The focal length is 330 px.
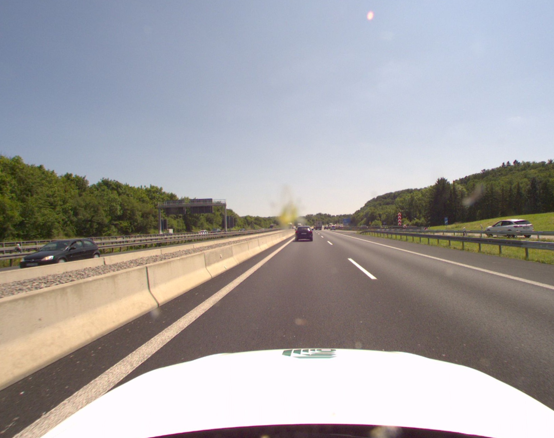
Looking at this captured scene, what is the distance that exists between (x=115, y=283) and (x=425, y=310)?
5.25m

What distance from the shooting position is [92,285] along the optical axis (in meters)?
5.05

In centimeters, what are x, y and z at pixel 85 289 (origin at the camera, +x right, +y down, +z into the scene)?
(-268, 99, 491)

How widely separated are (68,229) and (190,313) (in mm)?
61317

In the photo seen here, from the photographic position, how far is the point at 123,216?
74099mm

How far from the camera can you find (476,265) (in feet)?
36.9

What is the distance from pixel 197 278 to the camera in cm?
908

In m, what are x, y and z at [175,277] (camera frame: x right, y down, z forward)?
(-2.32, 1.35, 7.89)

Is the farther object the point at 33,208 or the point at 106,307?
the point at 33,208

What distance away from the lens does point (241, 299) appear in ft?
23.1

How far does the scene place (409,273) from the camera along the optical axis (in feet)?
33.3

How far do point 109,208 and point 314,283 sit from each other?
69.0 m

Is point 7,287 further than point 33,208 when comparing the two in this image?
No

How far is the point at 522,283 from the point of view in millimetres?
7639

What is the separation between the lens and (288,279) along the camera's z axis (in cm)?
925

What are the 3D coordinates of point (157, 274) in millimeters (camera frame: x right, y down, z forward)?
(-2450, 1155, 7113)

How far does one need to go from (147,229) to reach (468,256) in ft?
260

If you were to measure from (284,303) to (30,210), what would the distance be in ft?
180

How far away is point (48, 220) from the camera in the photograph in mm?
52377

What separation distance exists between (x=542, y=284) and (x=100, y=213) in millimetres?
68952

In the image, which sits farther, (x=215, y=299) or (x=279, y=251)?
(x=279, y=251)

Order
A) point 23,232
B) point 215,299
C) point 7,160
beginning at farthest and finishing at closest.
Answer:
point 7,160
point 23,232
point 215,299

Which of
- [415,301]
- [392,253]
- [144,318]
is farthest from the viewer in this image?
[392,253]
